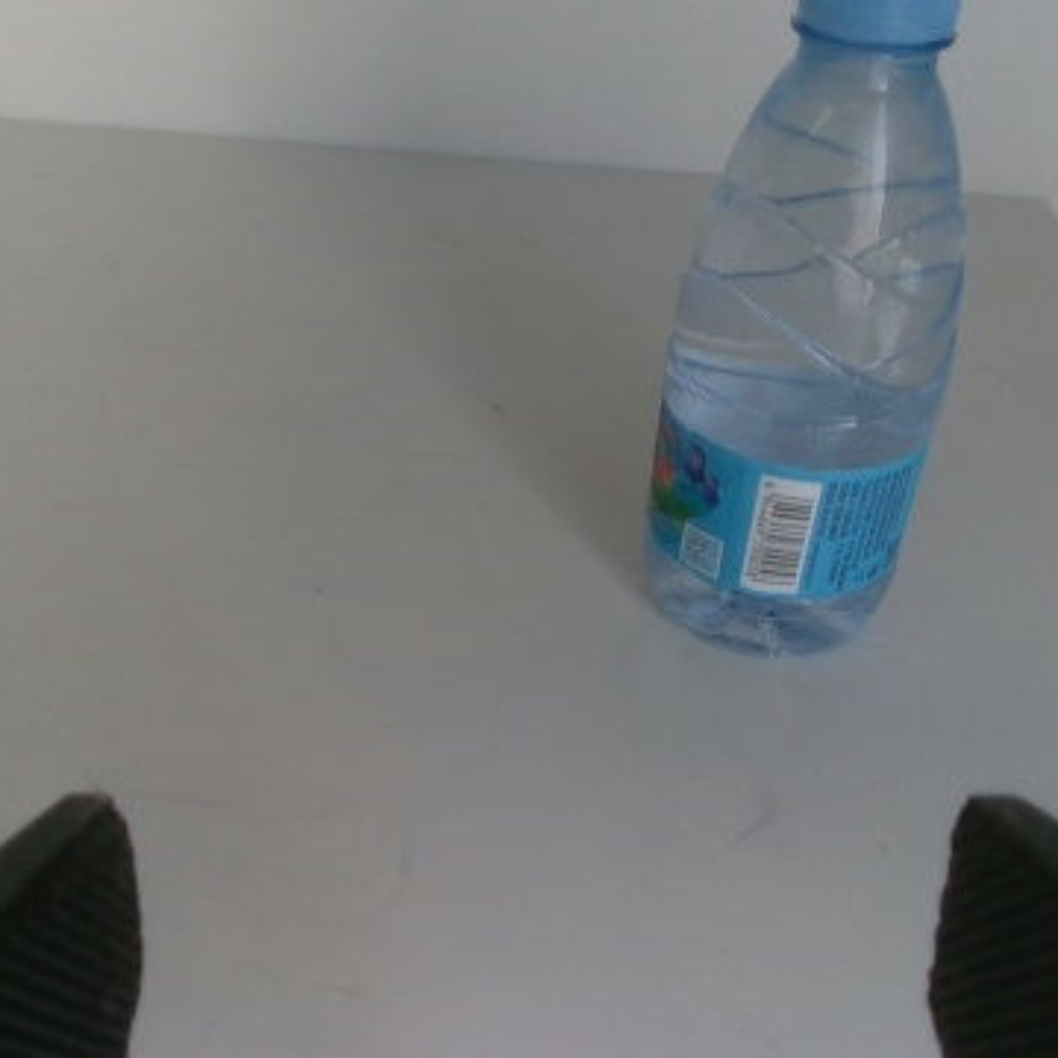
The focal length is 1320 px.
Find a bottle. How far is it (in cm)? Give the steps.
Position in the image: (818, 289)
Opposite edges: (681, 295), (953, 345)
Size in pixels = √((953 − 681)² + (345 − 295)²) = 277 px
Physical size ≈ 6.0 cm
Depth = focal length × physical size ÷ size in pixels = 1320 × 6.0 ÷ 277 = 28.6 cm
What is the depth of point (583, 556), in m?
0.375
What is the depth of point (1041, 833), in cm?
10.5
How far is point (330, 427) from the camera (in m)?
0.426
